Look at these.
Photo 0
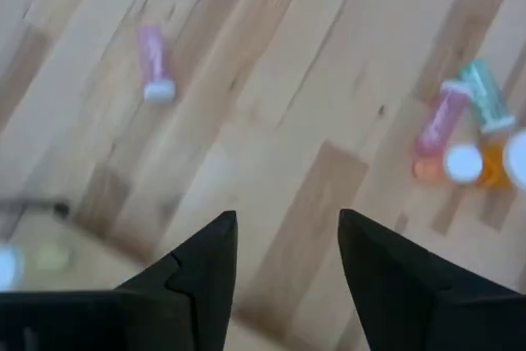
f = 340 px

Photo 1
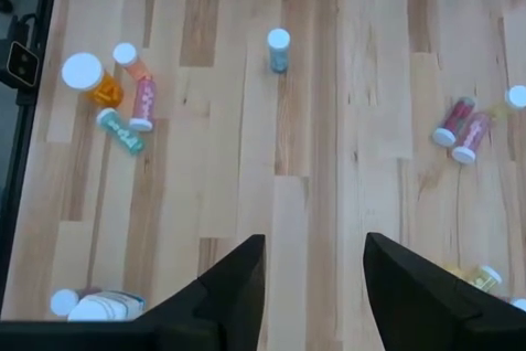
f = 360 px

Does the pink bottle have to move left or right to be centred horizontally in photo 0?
left
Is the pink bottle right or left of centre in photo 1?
right
